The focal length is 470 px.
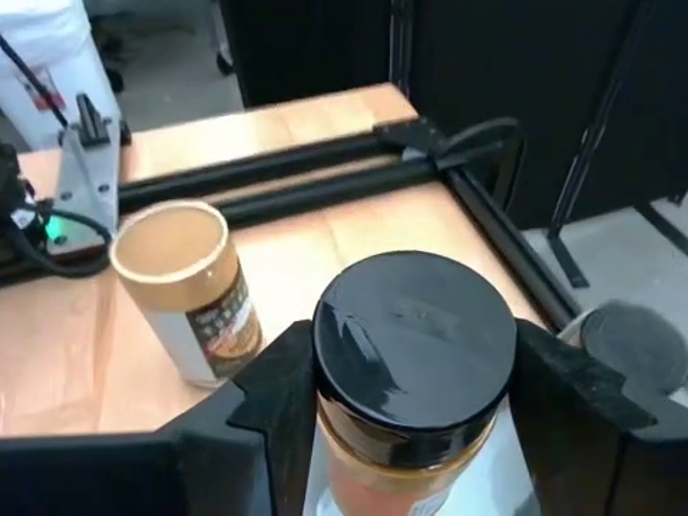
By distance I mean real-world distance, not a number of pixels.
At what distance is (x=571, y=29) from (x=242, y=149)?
963mm

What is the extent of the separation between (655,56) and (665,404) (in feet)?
4.76

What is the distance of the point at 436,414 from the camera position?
8.5 centimetres

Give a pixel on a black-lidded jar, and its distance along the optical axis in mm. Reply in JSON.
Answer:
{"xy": [410, 364], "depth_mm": 92}

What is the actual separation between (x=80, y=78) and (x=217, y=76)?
78.1 centimetres

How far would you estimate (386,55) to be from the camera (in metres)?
1.06

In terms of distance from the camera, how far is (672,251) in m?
1.47

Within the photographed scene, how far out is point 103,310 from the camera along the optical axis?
355mm

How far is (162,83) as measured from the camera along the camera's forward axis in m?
2.37

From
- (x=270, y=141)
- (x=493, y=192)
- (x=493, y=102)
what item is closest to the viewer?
(x=493, y=192)

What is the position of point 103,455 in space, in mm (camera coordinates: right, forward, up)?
(-18, 35, -15)

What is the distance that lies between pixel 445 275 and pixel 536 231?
5.147ft

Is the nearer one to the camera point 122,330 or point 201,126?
point 122,330

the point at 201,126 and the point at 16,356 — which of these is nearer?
the point at 16,356

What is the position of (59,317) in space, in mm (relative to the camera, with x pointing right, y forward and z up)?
(-209, 353, -44)

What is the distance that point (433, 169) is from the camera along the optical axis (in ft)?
1.39

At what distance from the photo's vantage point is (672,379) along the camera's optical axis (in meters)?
0.18

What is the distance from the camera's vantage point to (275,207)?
403 millimetres
